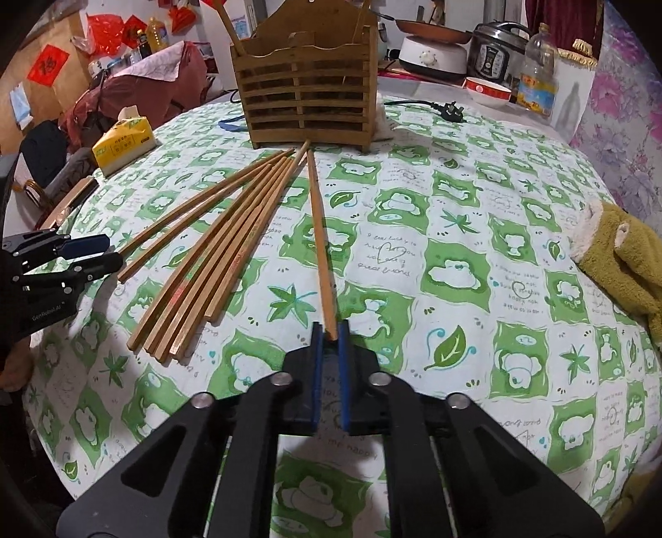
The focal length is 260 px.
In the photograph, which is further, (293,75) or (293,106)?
(293,106)

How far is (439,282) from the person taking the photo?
0.14 meters

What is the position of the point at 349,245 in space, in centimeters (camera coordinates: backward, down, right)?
(-16.2, -1.3, 1.2)

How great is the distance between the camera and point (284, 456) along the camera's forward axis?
0.284 ft

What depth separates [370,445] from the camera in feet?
0.29

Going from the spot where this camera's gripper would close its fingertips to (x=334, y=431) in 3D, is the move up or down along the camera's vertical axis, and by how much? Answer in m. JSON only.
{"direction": "down", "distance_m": 0.036}

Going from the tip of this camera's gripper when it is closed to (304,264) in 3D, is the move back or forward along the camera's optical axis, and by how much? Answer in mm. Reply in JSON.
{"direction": "forward", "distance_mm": 26}

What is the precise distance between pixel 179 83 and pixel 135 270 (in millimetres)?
1920

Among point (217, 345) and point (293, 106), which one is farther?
point (293, 106)

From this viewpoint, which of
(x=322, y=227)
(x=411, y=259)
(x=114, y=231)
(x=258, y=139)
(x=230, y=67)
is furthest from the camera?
(x=230, y=67)

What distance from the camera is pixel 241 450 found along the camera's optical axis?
1.86 inches

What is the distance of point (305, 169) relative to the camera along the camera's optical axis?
0.748ft

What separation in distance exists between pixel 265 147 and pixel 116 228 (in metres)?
0.20

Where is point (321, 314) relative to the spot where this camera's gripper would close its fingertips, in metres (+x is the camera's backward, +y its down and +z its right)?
(-0.004, -0.011, -0.007)

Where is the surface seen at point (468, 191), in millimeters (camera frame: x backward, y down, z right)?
(-192, -64, 119)

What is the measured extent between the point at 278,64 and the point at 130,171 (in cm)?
29.5

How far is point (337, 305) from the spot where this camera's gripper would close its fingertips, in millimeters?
16

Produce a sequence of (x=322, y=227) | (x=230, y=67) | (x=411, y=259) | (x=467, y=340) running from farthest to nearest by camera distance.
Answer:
(x=230, y=67), (x=322, y=227), (x=411, y=259), (x=467, y=340)

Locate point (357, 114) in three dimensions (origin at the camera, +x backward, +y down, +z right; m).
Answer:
(-0.221, -0.151, 0.026)

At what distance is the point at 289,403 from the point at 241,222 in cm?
14.2

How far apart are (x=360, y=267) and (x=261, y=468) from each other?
0.396 ft

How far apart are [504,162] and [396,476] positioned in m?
0.32

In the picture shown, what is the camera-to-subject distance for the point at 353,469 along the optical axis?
0.266 ft

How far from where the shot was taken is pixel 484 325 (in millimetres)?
118

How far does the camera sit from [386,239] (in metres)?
0.16

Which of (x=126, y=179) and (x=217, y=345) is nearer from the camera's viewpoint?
(x=217, y=345)

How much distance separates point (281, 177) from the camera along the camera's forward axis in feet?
0.71
